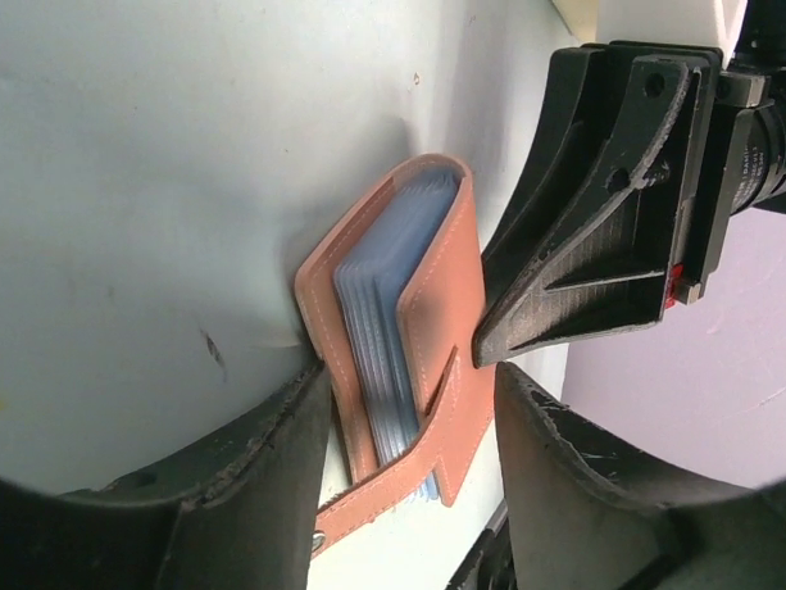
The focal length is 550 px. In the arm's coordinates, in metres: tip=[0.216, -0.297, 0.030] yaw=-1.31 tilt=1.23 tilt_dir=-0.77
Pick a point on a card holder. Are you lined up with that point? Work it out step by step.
Card holder: at (443, 298)
Where the gripper would land if it went straight down: (411, 375)
Offset right in the image ≈ 0.014 m
Offset up in the image ≈ 0.018 m
Image right, in the arm's axes = (cos(yaw), sin(yaw)) = (cos(-1.31), sin(-1.31)) = (0.258, -0.966)
Image up, in the arm's axes = (-sin(yaw), cos(yaw)) = (0.966, 0.258)
Move = offset right · image right + offset up · image up = 0.014 · (0.258, -0.966) + 0.018 · (0.966, 0.258) = (0.021, -0.009) m
Goal = tip + move = (0.216, -0.297) + (0.021, -0.009) = (0.237, -0.306) m
Length of the move = √(0.021² + (-0.009)²) = 0.023 m
Lined up (within 0.02 m)? 0.023 ≥ 0.02, so no
